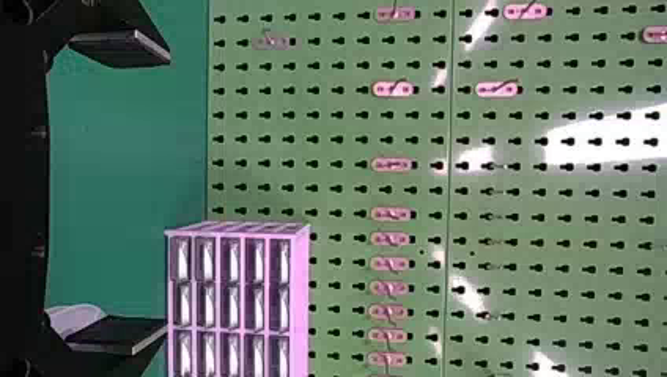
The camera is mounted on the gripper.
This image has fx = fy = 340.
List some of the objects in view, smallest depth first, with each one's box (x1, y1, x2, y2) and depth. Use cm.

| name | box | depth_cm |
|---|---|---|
| pink drawer organizer | [165, 221, 310, 377] | 56.3 |
| pink pegboard hook | [475, 79, 521, 99] | 66.3 |
| pink pegboard hook | [373, 79, 415, 99] | 67.8 |
| green pegboard | [208, 0, 667, 377] | 68.7 |
| pink pegboard hook | [371, 157, 414, 173] | 68.7 |
| pink pegboard hook | [371, 232, 411, 247] | 69.1 |
| pink pegboard hook | [371, 256, 409, 273] | 69.2 |
| pink pegboard hook | [371, 207, 412, 221] | 69.3 |
| pink pegboard hook | [370, 281, 409, 298] | 69.3 |
| pink pegboard hook | [368, 303, 409, 325] | 69.6 |
| pink pegboard hook | [368, 328, 407, 344] | 69.7 |
| pink pegboard hook | [252, 28, 296, 50] | 69.9 |
| pink pegboard hook | [368, 352, 407, 368] | 70.2 |

